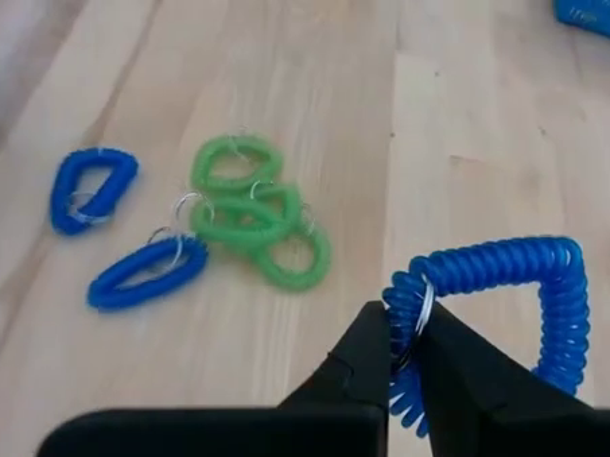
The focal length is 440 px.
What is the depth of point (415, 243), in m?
0.290
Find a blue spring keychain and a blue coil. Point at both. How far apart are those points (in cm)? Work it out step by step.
Blue spring keychain: at (112, 295), depth: about 22.7 cm
Blue coil: at (523, 260), depth: about 10.1 cm
Difference in the image plane: about 16.9 cm
Depth difference = 22.7 - 10.1 = 12.6 cm
Straight-line distance = sqrt(difference in the image plane^2 + depth difference^2) = sqrt(16.9^2 + 12.6^2) = 21.1 cm
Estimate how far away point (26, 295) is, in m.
0.221
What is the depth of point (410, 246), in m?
0.288
